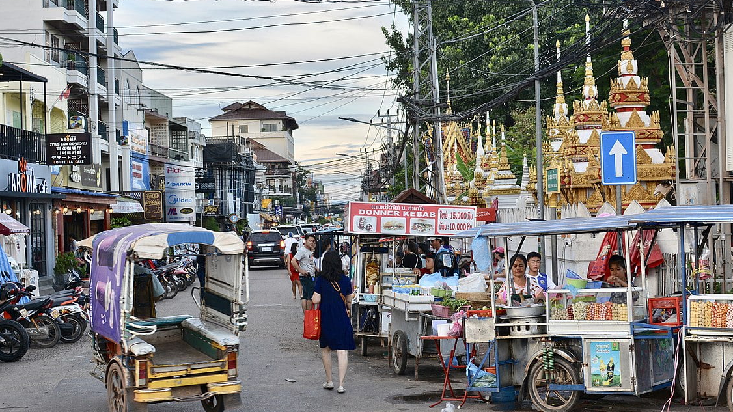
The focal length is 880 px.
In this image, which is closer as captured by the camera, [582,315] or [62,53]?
[582,315]

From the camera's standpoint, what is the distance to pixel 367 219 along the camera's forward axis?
14235 mm

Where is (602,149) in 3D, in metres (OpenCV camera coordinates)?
(3.12, -0.75, 11.62)

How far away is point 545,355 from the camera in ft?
30.6

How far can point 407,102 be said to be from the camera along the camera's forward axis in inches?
1125

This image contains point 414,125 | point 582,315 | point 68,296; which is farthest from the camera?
point 414,125

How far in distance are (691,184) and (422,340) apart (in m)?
5.81

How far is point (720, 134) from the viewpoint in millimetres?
13741

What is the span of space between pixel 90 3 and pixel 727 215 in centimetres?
3097

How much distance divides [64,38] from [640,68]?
80.8ft

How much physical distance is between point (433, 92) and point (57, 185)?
1445cm

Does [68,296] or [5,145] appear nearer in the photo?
[68,296]

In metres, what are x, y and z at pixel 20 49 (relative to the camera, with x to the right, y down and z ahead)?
(-13.21, -5.99, 33.78)

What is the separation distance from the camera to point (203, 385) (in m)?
9.15

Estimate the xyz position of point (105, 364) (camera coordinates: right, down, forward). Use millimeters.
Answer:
(-3035, 1844, 10273)

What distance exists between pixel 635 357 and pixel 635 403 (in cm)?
121

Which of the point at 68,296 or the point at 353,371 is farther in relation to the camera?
the point at 68,296

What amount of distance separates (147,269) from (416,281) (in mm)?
4688

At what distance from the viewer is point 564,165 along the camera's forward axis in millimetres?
19322

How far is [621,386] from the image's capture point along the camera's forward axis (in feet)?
29.3

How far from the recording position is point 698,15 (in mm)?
14034

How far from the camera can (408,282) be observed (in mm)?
14506

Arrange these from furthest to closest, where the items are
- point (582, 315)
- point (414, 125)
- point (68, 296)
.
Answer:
point (414, 125) → point (68, 296) → point (582, 315)
